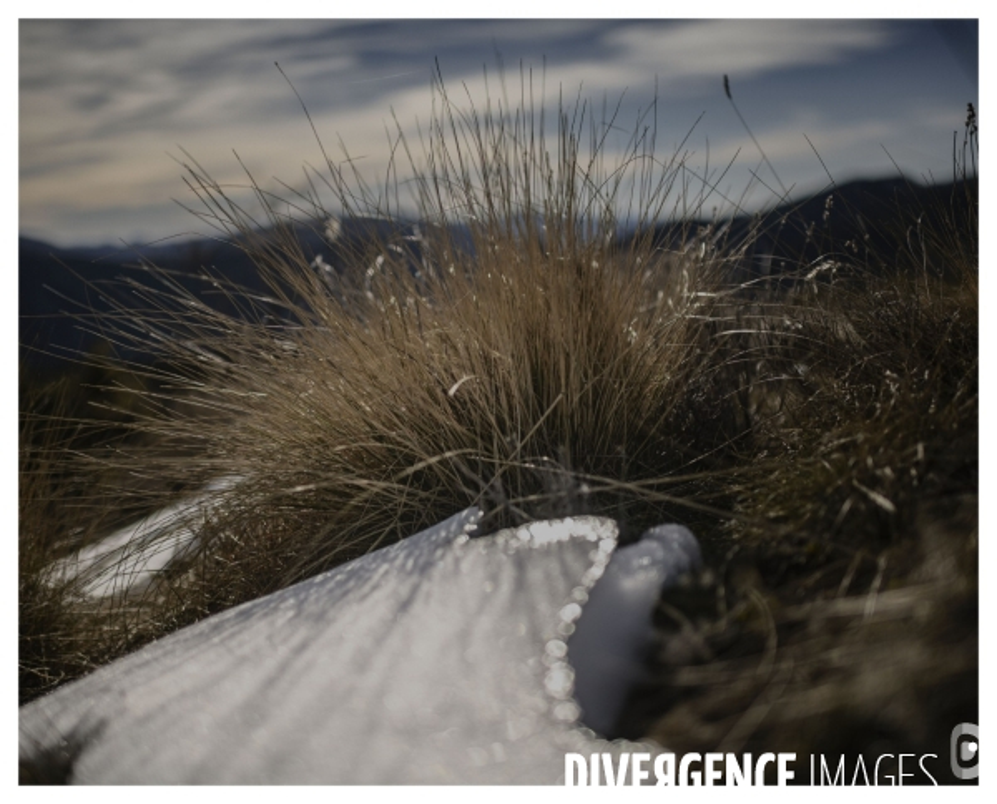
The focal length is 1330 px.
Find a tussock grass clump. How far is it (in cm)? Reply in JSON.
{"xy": [567, 424], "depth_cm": 126.4}
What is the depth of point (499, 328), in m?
1.28
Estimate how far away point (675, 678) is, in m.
0.98
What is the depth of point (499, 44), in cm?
129.5
